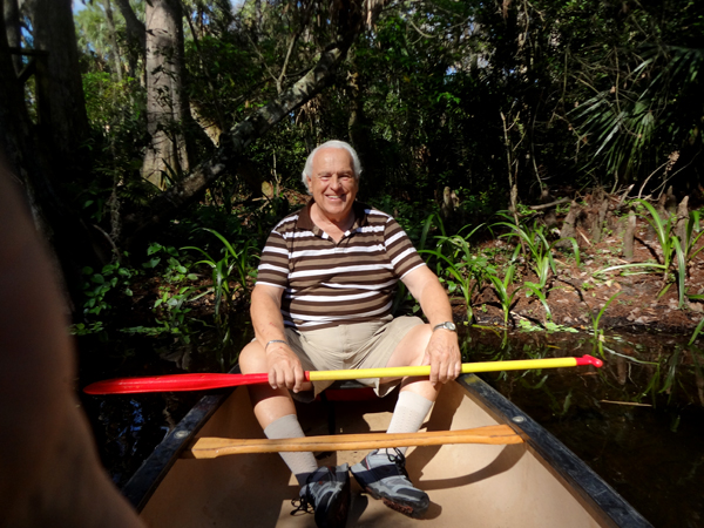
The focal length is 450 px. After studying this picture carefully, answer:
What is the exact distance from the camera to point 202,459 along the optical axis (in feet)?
5.18

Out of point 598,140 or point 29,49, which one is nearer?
point 29,49

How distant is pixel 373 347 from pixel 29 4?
5.70 meters

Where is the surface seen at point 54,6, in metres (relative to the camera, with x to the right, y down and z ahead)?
(-3.18, -2.76, 4.79)

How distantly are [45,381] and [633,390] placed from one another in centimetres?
308

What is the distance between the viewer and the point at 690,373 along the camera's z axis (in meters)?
2.81

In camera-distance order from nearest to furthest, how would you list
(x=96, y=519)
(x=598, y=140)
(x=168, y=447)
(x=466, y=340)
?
1. (x=96, y=519)
2. (x=168, y=447)
3. (x=466, y=340)
4. (x=598, y=140)

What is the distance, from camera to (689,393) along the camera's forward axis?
259cm

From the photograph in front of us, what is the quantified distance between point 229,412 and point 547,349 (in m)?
2.44

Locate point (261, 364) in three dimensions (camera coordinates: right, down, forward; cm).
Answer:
(-35, 38, 172)

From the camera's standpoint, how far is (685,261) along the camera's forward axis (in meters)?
3.75

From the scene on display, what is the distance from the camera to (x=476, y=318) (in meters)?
3.91

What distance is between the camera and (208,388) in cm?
177

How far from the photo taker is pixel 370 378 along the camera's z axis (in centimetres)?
181

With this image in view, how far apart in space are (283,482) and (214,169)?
11.8ft

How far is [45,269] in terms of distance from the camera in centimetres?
34

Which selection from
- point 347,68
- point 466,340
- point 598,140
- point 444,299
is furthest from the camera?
point 347,68

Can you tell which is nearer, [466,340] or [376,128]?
[466,340]

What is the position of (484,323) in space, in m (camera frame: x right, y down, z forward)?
(1.14, 0.51, 3.85)

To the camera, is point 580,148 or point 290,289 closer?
point 290,289

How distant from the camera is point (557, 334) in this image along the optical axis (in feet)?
11.6

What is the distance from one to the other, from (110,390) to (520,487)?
1.53m

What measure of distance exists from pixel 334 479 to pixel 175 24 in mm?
7166
